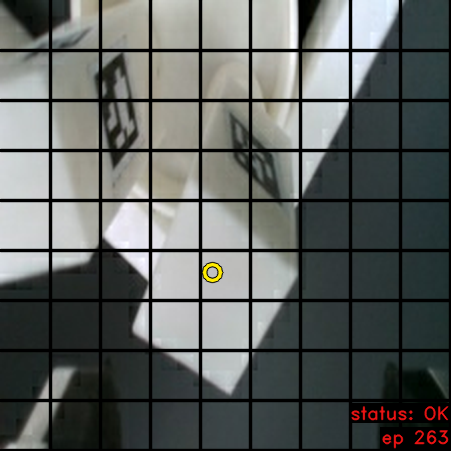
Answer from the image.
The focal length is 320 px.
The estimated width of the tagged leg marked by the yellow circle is 36 millimeters.
